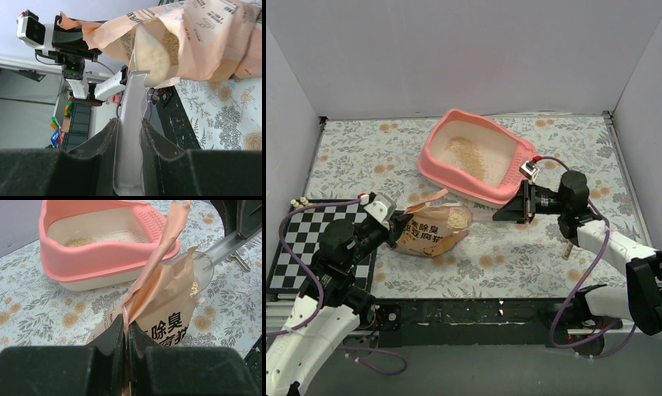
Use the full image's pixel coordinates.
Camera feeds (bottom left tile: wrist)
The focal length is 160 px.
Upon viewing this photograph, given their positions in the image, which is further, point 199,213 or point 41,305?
point 199,213

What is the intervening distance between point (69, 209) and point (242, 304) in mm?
557

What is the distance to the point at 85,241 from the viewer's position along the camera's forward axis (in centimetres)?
56.0

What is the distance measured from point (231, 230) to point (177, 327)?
0.611 feet

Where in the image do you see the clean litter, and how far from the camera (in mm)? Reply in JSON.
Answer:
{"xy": [77, 241], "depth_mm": 559}

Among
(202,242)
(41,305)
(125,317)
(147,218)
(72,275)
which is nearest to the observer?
(125,317)

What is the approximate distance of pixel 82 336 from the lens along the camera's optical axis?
0.380m

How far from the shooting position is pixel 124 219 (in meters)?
0.547

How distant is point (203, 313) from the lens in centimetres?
40.2

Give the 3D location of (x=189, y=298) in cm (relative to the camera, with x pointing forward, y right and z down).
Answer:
(18.1, 6.9, -0.1)

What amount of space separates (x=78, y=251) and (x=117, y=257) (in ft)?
0.276

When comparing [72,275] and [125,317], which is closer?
[125,317]

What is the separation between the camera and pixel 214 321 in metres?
0.388

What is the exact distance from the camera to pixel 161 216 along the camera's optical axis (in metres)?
0.474

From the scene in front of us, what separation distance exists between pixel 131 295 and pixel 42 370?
3.64 inches

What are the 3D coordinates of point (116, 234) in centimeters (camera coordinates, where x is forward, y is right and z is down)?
(57.4, -3.9, -23.4)

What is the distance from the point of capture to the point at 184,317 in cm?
19.0

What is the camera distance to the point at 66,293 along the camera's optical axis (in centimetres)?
44.8
